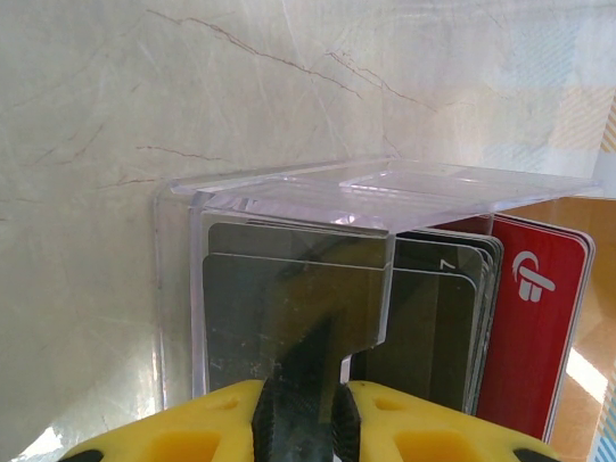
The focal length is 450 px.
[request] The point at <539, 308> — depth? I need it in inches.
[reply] about 4.0 in
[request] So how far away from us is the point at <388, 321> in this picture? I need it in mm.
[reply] about 86 mm
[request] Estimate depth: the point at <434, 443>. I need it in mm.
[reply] about 69 mm
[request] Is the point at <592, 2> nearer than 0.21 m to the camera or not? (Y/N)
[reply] N
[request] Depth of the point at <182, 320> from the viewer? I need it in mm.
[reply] about 104 mm
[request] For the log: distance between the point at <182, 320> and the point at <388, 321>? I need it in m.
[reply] about 0.048 m
